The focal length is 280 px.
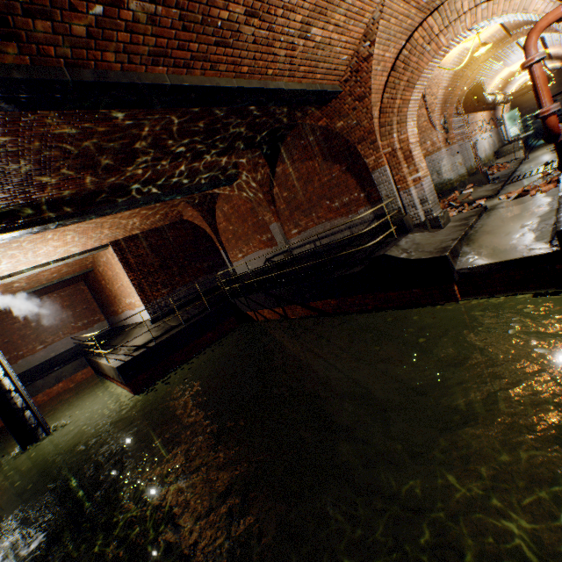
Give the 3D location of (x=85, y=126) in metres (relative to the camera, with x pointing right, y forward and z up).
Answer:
(-3.21, 4.62, 2.55)

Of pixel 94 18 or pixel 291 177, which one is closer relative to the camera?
pixel 94 18

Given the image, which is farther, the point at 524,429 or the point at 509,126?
the point at 509,126

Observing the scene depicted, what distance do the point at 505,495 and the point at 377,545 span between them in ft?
9.39

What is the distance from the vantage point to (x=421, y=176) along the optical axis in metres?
7.78

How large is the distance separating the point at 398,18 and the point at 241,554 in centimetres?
1309

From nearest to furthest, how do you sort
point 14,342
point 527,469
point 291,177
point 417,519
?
point 527,469 → point 417,519 → point 291,177 → point 14,342

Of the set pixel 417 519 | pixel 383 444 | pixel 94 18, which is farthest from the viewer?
pixel 383 444

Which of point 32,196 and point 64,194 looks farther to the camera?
point 64,194

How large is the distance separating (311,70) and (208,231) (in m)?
10.3

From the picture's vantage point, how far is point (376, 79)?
6855 millimetres

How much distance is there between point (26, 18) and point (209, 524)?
36.9 ft

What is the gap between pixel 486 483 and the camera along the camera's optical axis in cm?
606

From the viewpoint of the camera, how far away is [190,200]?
1258 cm

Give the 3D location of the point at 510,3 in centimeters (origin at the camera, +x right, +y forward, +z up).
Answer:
(445, 545, 537)

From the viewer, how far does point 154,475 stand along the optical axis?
1094 centimetres

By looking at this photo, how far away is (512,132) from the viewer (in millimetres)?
22875

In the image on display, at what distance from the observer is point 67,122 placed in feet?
14.1

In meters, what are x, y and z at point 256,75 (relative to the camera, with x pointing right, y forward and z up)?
(-0.43, 5.03, 3.67)

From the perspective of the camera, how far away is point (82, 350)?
18344 mm

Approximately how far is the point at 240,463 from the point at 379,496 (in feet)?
16.6

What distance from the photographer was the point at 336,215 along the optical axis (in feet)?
32.5

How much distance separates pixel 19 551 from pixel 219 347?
9.19 m
